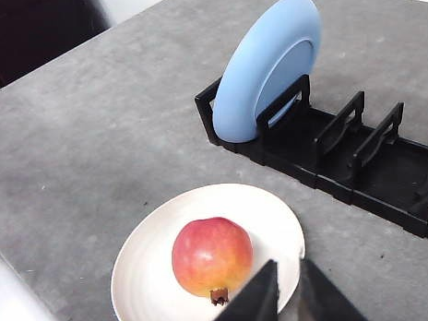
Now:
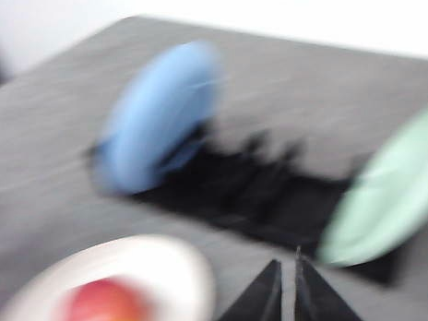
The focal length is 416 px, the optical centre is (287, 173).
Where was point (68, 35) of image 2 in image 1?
out of view
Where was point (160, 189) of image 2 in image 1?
[260, 142]
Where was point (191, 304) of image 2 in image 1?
[285, 256]
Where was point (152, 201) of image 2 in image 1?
[251, 152]
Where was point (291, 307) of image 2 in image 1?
[383, 274]
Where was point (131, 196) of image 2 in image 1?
[232, 146]
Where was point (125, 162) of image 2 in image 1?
[234, 112]
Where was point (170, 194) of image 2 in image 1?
[268, 147]
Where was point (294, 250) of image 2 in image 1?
[391, 218]
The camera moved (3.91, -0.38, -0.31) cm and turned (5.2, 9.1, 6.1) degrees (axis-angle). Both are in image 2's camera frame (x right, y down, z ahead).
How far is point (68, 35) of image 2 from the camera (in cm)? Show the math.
Match in image 1: out of view, so can't triangulate
Depth ≈ 123.1 cm
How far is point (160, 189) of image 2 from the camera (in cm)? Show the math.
Match in image 1: (260, 142)
Lens distortion: small
Without the rotation = (260, 142) rotated by (-5.2, -9.1, -6.1) degrees = (191, 186)
Shift in x = 191 - 160 = 31 px
Pixels from centre = 191 - 287 = -96 px
Depth = (focal length * move right - pixels from centre * move ahead) / shift = (416 * 3.91 - (-96) * (-0.31)) / 31 = (1626.56 - 29.76) / 31 = 1596.8 / 31 = 51.5 cm
